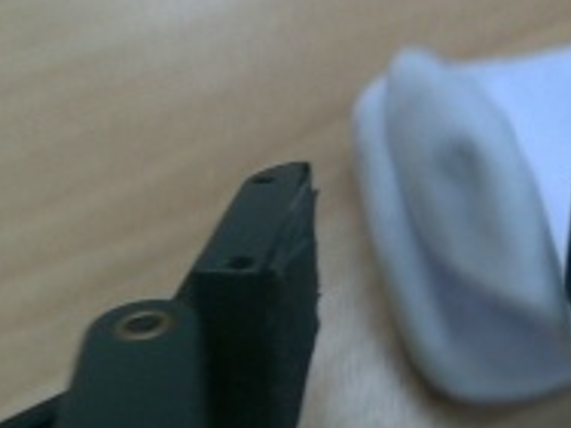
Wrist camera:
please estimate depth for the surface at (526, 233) Roughly 98 millimeters from the viewpoint.
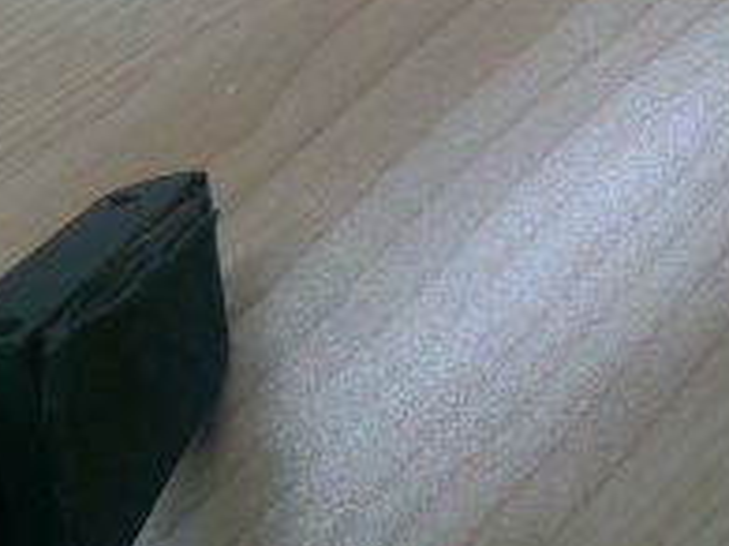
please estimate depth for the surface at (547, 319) Roughly 101 millimeters from the viewpoint.
